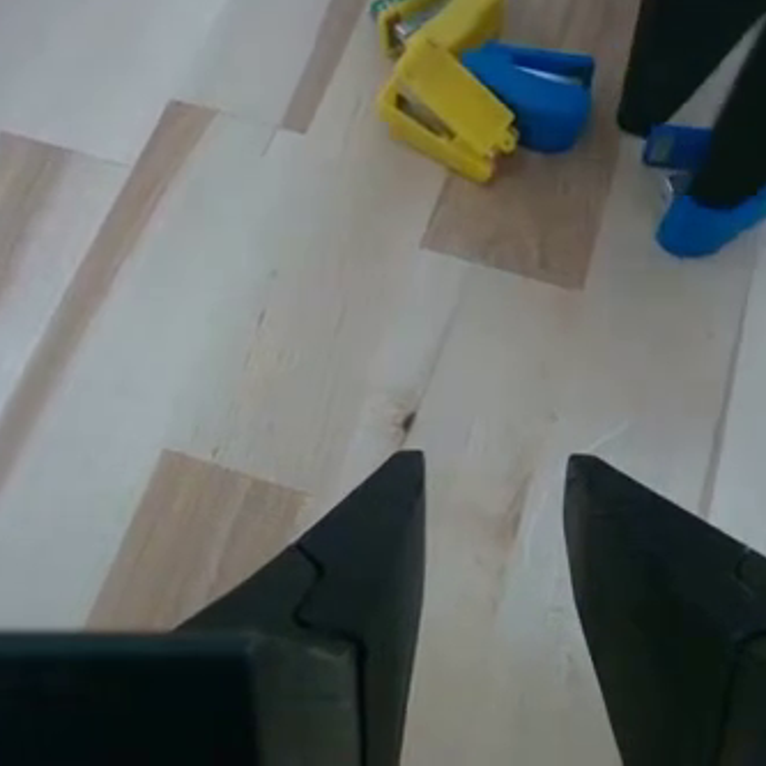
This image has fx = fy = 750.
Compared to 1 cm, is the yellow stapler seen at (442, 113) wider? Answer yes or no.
yes
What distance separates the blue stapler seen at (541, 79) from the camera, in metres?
around 0.208 m
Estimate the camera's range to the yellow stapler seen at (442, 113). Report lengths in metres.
around 0.204 m
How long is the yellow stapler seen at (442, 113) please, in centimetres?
around 3.8 cm
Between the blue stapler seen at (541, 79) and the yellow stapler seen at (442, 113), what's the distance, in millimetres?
around 30 mm
